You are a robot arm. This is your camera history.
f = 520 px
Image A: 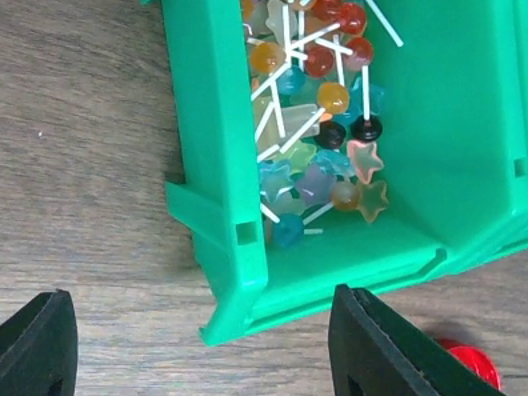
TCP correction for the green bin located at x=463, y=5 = right by 3.9 inches, up by 1.2 inches
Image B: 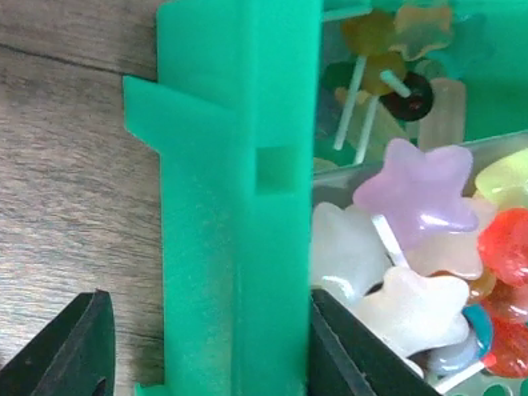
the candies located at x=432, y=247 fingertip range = 1.8 inches
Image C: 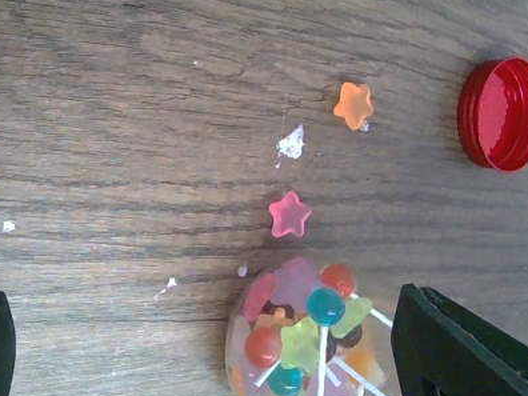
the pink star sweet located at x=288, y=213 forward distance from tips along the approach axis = 4.7 inches
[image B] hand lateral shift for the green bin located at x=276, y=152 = right by 0.4 inches
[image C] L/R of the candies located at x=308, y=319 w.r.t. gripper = right
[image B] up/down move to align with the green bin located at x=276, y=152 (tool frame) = up by 1.5 inches
